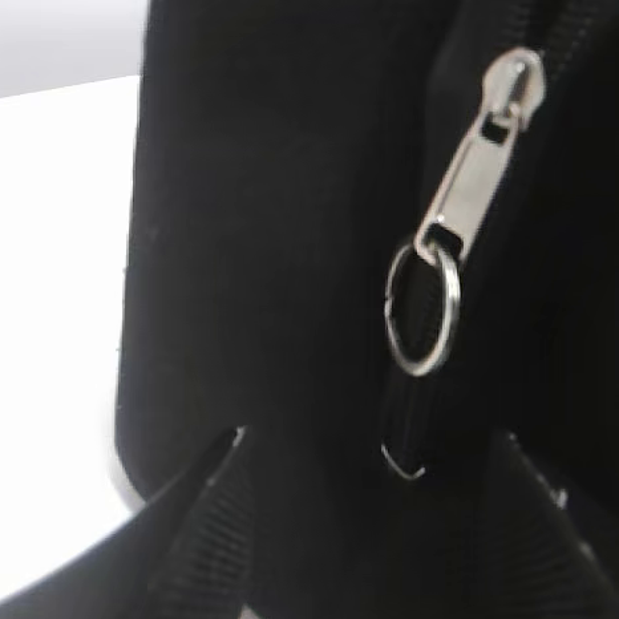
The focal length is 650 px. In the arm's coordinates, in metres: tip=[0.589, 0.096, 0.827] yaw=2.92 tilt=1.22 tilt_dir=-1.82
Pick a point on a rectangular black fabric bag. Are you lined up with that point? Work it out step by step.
Rectangular black fabric bag: at (268, 239)
Spot straight below the gripper: (367, 525)
Offset right in the image ~ -0.025 m
Offset up in the image ~ 0.042 m
Image right, in the arm's axes = (cos(yaw), sin(yaw)) = (cos(2.92), sin(2.92)) = (-0.976, 0.220)
Image up, in the arm's axes = (-sin(yaw), cos(yaw)) = (-0.220, -0.976)
Move = offset right * image right + offset up * image up = -0.025 * (-0.976, 0.220) + 0.042 * (-0.220, -0.976) = (0.015, -0.046) m
Goal = tip + move = (0.589, 0.096) + (0.015, -0.046) = (0.604, 0.050) m
Length of the move = sqrt(0.015**2 + (-0.046)**2) = 0.048 m
Lined up (within 0.02 m)? 0.048 >= 0.02, so no
